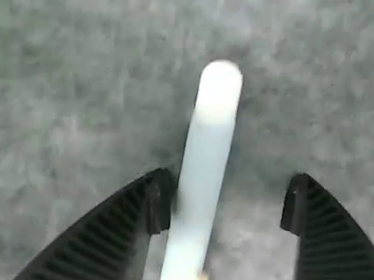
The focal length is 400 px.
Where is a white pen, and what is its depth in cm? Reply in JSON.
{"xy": [210, 144], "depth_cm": 11.5}
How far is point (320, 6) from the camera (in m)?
0.12
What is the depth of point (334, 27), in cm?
11.7
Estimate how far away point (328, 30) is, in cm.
11.8
